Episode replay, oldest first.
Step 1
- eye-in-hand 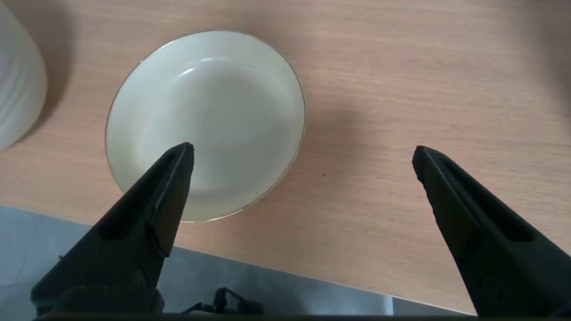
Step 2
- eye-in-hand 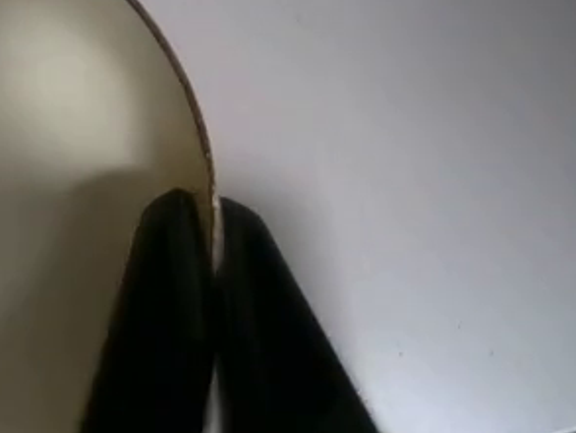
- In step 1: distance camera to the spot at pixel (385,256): 18 centimetres
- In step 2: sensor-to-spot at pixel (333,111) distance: 14 centimetres
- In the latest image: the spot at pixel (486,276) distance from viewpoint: 14 centimetres
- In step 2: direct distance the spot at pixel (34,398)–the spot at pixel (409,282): 8 centimetres
